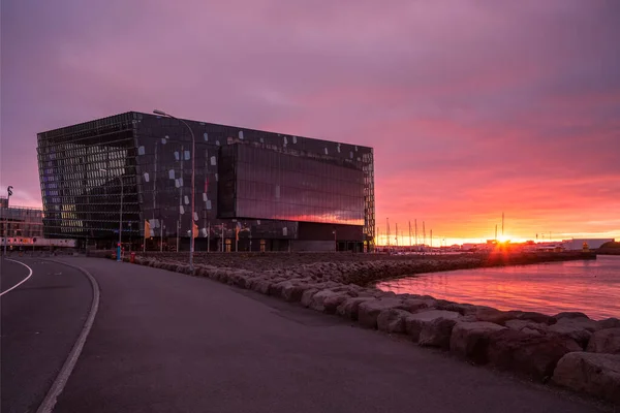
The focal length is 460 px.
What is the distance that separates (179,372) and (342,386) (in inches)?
90.1

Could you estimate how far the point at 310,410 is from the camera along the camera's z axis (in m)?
4.88

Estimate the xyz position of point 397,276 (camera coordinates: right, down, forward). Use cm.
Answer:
(1118, 893, 5847)

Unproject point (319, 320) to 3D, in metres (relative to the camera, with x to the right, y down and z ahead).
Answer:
(0.23, 2.73, 10.92)

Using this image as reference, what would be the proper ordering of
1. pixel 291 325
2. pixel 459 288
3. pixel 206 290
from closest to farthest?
pixel 291 325
pixel 206 290
pixel 459 288

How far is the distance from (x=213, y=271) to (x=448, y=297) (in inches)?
567

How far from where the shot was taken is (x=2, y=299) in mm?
15164

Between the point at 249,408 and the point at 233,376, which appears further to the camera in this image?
the point at 233,376

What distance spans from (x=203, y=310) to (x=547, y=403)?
917cm

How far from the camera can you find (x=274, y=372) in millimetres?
6332

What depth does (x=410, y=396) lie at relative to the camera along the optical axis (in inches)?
210

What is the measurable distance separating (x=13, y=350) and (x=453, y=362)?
23.8ft

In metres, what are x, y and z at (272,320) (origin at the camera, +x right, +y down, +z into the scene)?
(-0.90, 2.71, 10.84)

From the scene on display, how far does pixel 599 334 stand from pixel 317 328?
515 centimetres

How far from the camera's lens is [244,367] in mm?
6594

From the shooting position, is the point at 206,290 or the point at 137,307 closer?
the point at 137,307

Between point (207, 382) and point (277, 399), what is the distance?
3.64ft

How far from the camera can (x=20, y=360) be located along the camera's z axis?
706 centimetres

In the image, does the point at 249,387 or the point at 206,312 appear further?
the point at 206,312

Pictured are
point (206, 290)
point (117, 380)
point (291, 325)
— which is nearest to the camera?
point (117, 380)

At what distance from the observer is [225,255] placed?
7375 centimetres

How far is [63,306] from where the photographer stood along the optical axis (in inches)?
535

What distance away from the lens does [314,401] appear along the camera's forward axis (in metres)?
5.17
